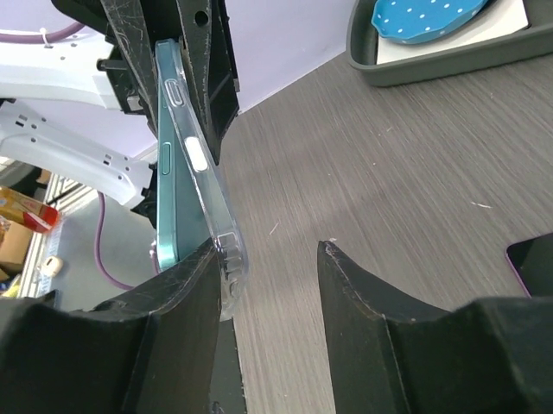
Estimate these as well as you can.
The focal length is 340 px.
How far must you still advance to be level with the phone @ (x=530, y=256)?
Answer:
roughly 0.109m
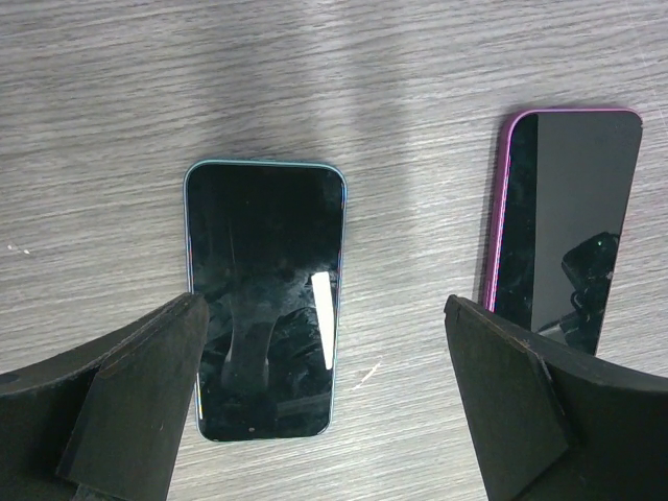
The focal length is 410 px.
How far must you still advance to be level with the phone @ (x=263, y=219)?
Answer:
roughly 0.049m
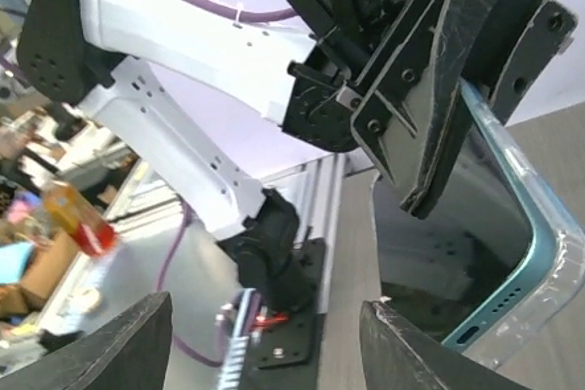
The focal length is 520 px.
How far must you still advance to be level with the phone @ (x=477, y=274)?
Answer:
roughly 0.019m
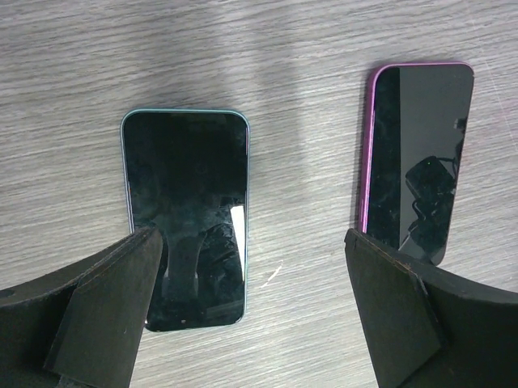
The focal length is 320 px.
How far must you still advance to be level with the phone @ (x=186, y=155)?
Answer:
roughly 0.054m
